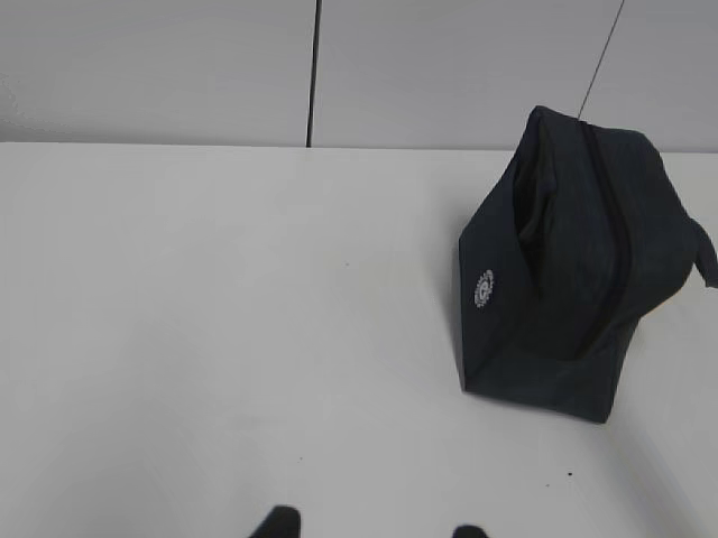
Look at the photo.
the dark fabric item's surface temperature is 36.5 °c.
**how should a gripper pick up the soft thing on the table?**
pinch a raised fold of the fabric and lift it slowly, since it's soft and can change shape.

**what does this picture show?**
a dark, folded fabric item with a small white round logo sits on the right side of a white table, with two black gripper tips at the bottom edge.

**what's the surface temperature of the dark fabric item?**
36.5 °c

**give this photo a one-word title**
fabric

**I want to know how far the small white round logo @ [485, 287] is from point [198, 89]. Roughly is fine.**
around 47 centimeters

